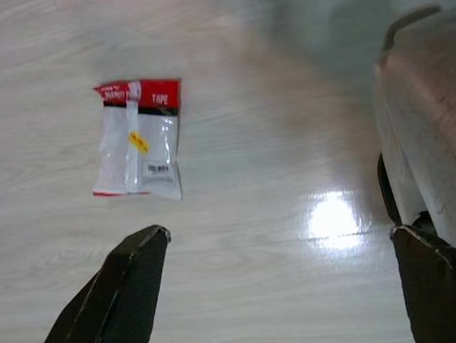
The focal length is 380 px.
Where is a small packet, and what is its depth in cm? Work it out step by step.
Location: (141, 108)
Edge pixels: (137, 80), (137, 193)
Size in the image = 193 − 80 = 113 px
Physical size ≈ 15.5 cm
Distance = focal length × physical size / size in the image = 380 × 15.5 / 113 = 52.1 cm
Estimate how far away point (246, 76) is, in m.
0.487
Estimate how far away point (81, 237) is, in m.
0.583
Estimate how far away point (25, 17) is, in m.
0.515
